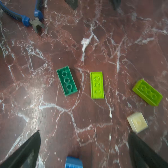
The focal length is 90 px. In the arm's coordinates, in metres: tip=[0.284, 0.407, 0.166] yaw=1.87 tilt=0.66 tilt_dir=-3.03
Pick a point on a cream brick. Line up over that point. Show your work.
Cream brick: pixel (137, 122)
Where the gripper would land: (75, 115)
Gap right in the picture ≈ 0.148 m
Gap up in the picture ≈ -0.013 m
Picture right, in the arm's axes = (cos(yaw), sin(yaw)) = (cos(1.87), sin(1.87)) = (-0.295, 0.956)
Picture up, in the arm's axes = (-sin(yaw), cos(yaw)) = (-0.956, -0.295)
Move = gap right × picture right + gap up × picture up = 0.148 × (-0.295, 0.956) + (-0.013) × (-0.956, -0.295) = (-0.031, 0.145) m
Goal = tip + move = (0.284, 0.407) + (-0.031, 0.145) = (0.253, 0.552) m
Length of the move = √((-0.031)² + 0.145²) = 0.148 m
Already lined up (within 0.02 m)? 0.148 ≥ 0.02, so no
